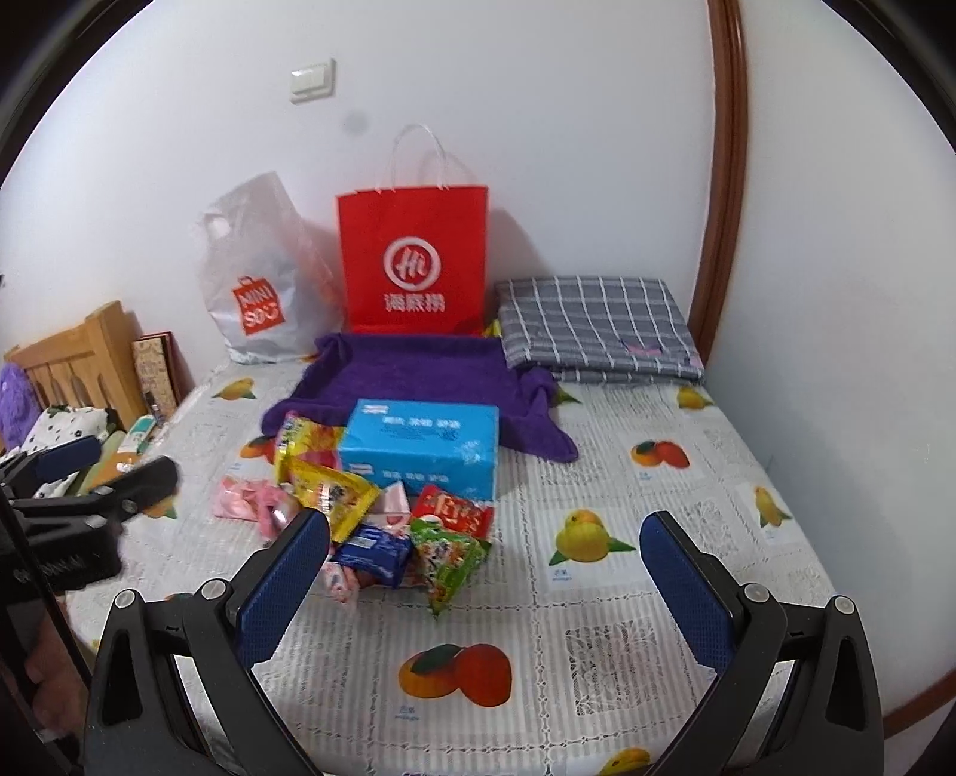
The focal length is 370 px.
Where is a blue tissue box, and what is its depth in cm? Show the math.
Pixel: (416, 443)
Opposite edges: (339, 444), (496, 453)
Size in pixels = sqrt((496 - 339)^2 + (453 - 444)^2) = 157 px
Physical size: about 15.3 cm
Distance = focal length * physical size / size in pixels = 370 * 15.3 / 157 = 36.1 cm
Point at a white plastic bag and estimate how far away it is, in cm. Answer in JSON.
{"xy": [270, 295], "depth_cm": 50.2}
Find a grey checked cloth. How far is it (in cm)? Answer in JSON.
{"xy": [592, 329], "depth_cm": 58.5}
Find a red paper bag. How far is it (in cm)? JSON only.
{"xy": [413, 246], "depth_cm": 50.6}
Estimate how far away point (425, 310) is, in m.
0.569
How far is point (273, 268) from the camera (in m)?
0.470
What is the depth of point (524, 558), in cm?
30.7
